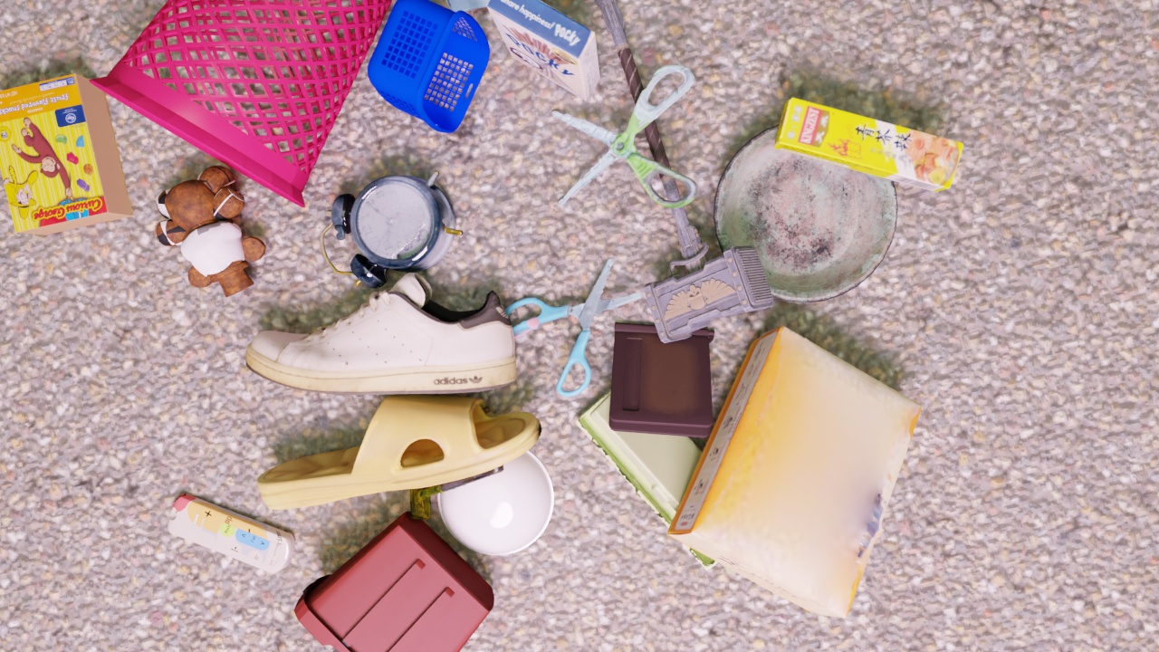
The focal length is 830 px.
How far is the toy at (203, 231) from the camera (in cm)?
75.7
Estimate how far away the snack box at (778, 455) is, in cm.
69.2
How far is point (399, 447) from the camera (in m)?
0.698
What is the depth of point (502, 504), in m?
0.745
